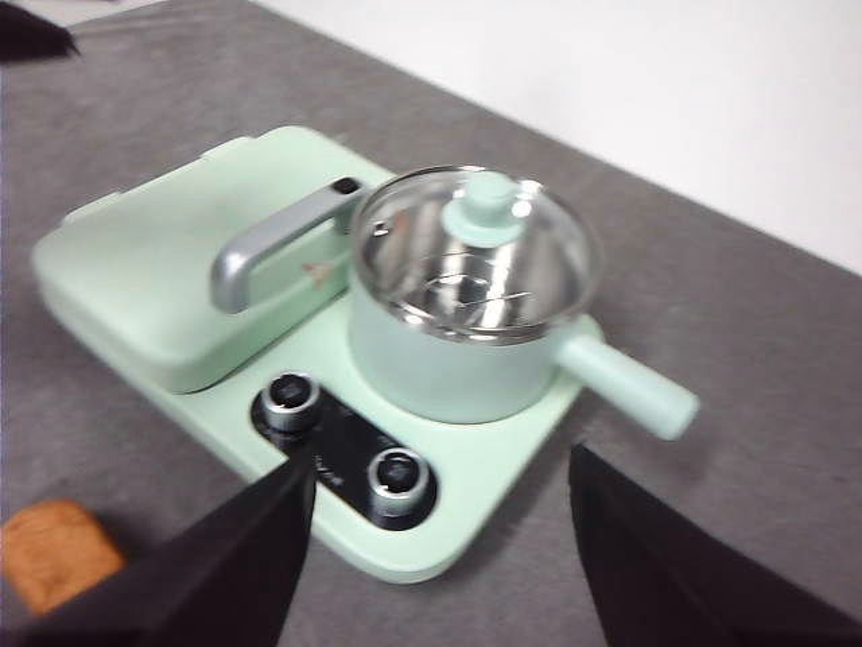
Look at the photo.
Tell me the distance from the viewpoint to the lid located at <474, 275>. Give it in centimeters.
It's roughly 43.7 cm from the lens.
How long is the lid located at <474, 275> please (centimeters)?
About 15.5 cm, I think.
